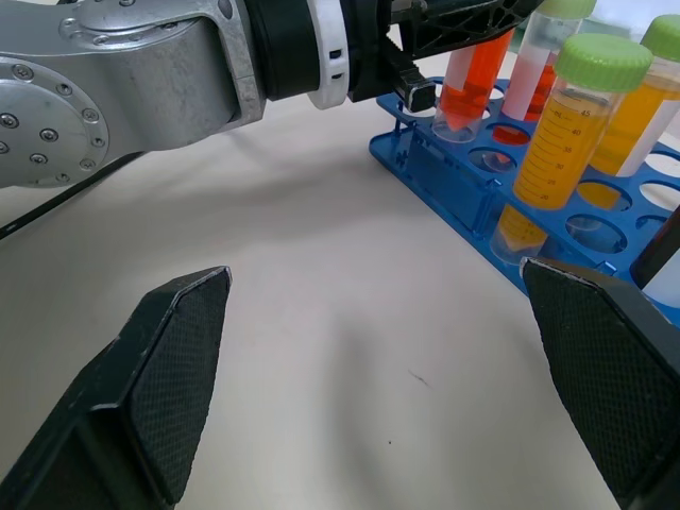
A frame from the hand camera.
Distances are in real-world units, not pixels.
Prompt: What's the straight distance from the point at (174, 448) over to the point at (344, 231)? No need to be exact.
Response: The distance is about 19 cm.

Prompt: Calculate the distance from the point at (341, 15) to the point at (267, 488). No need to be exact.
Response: Roughly 18 cm.

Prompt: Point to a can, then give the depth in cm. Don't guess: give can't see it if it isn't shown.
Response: can't see it

